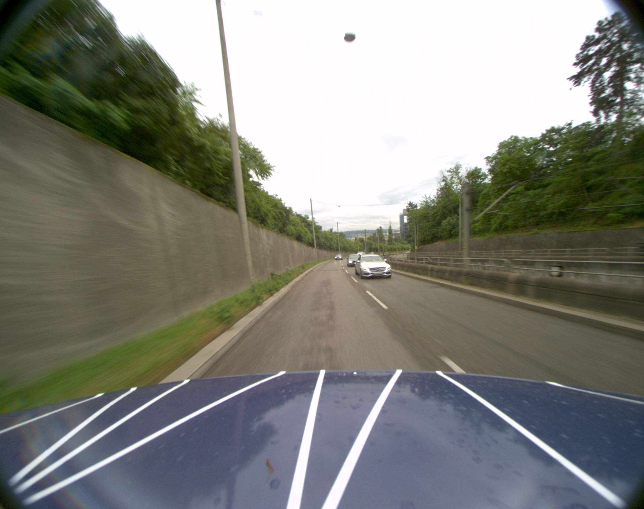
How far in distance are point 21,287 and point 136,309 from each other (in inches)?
58.8

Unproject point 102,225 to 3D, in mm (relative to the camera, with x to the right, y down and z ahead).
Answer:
(-3452, -495, 3534)

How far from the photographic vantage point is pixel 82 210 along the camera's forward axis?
3266 mm

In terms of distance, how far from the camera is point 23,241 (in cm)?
257

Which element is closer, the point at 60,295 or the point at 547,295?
the point at 60,295

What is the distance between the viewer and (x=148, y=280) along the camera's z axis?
4.25 metres

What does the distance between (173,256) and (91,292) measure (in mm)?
1884

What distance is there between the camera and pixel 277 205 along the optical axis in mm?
22513

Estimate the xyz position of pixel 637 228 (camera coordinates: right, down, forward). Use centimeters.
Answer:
(2286, -206, 1646)

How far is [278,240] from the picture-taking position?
16054mm

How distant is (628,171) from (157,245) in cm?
3458

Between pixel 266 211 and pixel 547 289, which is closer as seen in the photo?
pixel 547 289

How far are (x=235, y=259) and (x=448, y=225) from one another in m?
51.3

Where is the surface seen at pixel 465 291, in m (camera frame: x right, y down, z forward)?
(5.13, 1.22, 8.13)

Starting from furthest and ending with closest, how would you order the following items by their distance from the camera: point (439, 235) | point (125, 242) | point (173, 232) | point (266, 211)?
point (439, 235) → point (266, 211) → point (173, 232) → point (125, 242)

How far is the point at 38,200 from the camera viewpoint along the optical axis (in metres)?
2.78

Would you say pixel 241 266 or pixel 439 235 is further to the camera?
pixel 439 235

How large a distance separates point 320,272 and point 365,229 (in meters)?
22.2

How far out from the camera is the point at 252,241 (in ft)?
34.7

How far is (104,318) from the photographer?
10.9 ft

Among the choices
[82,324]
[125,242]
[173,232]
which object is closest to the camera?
[82,324]

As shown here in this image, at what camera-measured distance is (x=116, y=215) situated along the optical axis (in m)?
3.80

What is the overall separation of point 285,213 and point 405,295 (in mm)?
17264
